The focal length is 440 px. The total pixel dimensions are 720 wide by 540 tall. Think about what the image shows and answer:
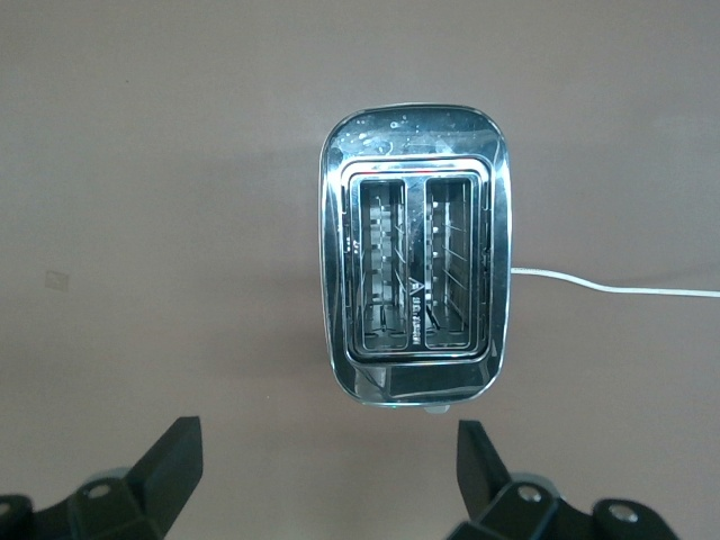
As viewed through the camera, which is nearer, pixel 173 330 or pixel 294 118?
pixel 294 118

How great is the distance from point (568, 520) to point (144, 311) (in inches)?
21.62

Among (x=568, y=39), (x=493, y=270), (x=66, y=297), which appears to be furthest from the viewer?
(x=66, y=297)

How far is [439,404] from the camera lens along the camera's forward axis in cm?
37.3

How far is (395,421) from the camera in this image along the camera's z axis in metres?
0.569

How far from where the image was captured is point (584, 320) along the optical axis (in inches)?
21.43

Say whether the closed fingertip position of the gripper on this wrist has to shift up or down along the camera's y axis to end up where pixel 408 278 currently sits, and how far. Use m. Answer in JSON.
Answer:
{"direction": "up", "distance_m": 0.054}

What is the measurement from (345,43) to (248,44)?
112mm

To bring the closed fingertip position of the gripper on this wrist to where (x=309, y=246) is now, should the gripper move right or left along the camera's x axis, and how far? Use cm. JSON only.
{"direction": "left", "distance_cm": 5.4}

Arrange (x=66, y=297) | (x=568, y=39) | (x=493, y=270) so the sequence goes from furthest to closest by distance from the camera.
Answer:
(x=66, y=297) → (x=568, y=39) → (x=493, y=270)

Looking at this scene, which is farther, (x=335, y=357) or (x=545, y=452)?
(x=545, y=452)

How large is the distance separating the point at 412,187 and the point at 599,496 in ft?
1.716

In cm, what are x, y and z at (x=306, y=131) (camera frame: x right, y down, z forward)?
(-6.6, -16.5, 51.0)

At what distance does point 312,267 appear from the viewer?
536mm

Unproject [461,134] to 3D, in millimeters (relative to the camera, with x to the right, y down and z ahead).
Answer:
(76, -106, 335)

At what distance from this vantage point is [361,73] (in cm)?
49.9

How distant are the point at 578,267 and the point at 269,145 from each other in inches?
15.86

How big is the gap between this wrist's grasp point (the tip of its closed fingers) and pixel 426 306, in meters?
0.208

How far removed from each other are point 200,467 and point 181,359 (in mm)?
434

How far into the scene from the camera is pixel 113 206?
1.721 feet

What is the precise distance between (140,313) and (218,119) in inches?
10.20

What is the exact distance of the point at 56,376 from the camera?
1.834 ft

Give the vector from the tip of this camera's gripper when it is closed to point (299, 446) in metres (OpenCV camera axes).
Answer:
(-0.073, 0.171, 0.411)

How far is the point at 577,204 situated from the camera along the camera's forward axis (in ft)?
1.708

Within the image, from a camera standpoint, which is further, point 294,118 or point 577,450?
point 577,450

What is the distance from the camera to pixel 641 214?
20.56 inches

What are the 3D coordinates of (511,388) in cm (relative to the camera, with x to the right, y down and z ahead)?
(19.1, 15.1, 56.0)
